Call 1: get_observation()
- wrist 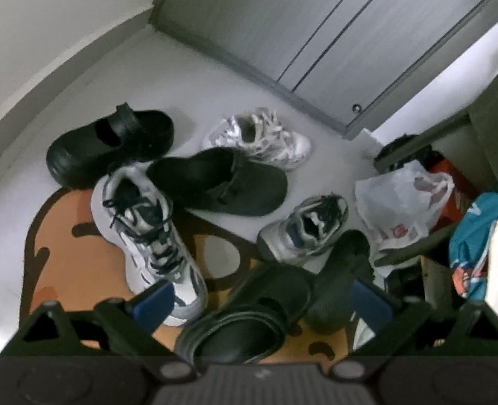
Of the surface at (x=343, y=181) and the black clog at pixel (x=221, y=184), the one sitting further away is the surface at (x=343, y=181).
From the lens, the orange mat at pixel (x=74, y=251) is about thirty-eight centimetres away.
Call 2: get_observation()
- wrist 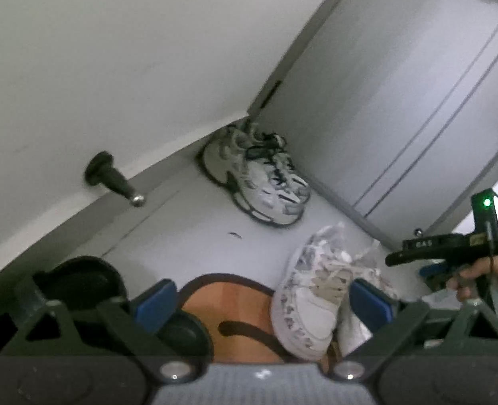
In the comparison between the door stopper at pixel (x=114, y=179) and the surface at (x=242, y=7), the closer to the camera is the door stopper at pixel (x=114, y=179).
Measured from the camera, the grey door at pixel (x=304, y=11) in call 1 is sixty-three centimetres away.
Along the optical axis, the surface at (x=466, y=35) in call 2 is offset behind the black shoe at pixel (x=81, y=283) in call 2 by thirty-four centimetres.
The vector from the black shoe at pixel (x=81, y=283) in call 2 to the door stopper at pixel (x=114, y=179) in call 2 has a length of twelve centimetres.
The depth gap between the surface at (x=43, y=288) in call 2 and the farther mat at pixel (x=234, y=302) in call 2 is twenty centimetres.
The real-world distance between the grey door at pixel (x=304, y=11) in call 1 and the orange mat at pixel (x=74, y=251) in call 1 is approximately seventy-two centimetres.
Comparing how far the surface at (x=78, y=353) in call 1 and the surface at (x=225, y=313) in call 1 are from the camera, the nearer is the surface at (x=78, y=353) in call 1.
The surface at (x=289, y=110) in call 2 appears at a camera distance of ninety centimetres.
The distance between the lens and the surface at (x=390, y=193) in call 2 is eighty-nine centimetres.
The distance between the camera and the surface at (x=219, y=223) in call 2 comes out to fifty-six centimetres.
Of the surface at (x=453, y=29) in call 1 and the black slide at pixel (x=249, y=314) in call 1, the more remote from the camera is the surface at (x=453, y=29) in call 1.
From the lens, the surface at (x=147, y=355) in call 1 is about six centimetres away.
